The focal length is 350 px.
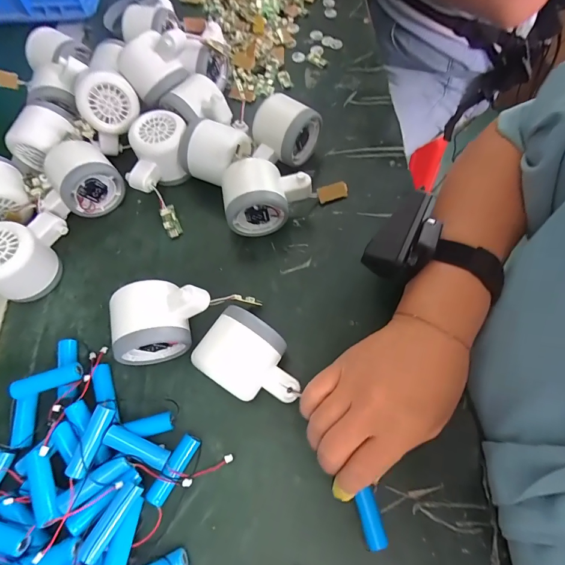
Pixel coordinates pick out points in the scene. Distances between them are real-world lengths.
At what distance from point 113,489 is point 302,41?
0.544 metres

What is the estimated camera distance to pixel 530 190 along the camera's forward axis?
0.858 ft

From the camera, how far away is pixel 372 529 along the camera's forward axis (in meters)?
0.242

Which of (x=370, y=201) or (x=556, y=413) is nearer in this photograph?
(x=556, y=413)

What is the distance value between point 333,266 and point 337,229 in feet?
0.141

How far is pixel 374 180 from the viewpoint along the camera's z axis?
0.373 m

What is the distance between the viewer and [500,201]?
29.2 cm

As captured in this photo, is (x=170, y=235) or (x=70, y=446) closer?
(x=70, y=446)

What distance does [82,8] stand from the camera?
474 mm

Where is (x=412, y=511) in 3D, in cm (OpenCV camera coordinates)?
(9.5, 16.7, 25.3)

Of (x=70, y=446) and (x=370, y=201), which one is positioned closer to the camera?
(x=70, y=446)

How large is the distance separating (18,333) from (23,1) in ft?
1.502

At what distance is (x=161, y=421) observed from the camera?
0.902ft

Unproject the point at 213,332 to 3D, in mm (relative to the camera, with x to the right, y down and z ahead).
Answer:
(-52, 38, 261)

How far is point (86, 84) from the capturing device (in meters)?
0.336

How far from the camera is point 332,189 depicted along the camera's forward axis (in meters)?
0.361

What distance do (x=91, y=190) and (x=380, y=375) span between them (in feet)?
1.032

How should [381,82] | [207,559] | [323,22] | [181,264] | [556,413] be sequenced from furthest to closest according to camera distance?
[323,22] → [381,82] → [181,264] → [207,559] → [556,413]

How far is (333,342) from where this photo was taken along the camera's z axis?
1.030 ft

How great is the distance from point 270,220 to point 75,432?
9.44 inches

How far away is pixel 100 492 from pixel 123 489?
0.049ft

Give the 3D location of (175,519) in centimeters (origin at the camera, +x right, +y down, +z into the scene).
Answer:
(-8.0, 17.7, 25.8)

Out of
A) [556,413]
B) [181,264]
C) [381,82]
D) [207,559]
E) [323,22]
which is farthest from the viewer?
[323,22]
